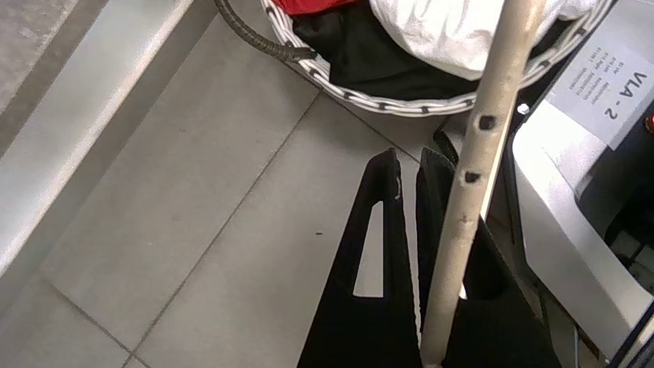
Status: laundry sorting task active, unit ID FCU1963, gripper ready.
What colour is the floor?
Grey
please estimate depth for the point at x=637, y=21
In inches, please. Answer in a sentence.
The distance from the camera to the point at x=637, y=21 is 18.5 inches.
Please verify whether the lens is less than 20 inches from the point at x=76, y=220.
no
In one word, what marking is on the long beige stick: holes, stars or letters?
Holes
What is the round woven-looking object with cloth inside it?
It is a basket holding pieces of fabric.
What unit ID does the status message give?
The unit ID is FCU1963.
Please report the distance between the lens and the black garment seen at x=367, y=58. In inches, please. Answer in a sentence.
From the viewpoint of this photo, the black garment seen at x=367, y=58 is 17.4 inches away.
